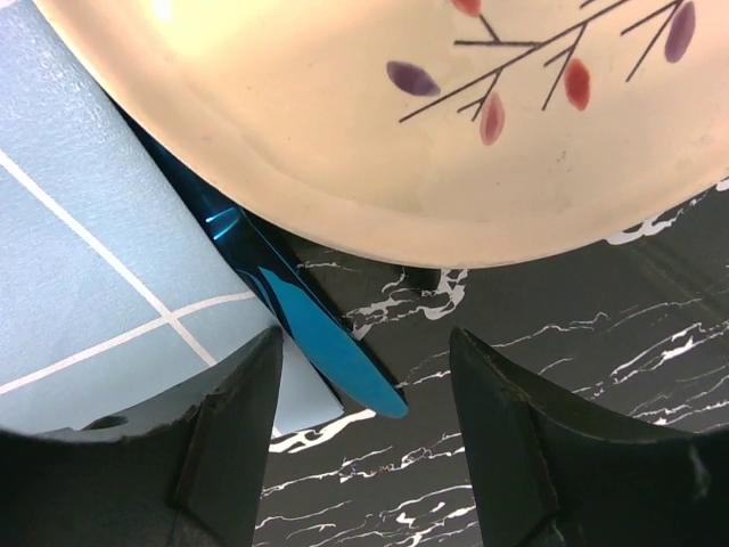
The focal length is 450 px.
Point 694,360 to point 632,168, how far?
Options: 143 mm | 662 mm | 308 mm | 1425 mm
143 mm
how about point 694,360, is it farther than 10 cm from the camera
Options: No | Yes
Yes
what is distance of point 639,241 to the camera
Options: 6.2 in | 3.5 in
6.2 in
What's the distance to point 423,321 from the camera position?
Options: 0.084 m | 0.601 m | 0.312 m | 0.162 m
0.162 m
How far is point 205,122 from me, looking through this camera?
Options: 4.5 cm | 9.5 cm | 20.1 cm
9.5 cm
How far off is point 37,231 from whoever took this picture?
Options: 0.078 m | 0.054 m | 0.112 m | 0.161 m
0.112 m
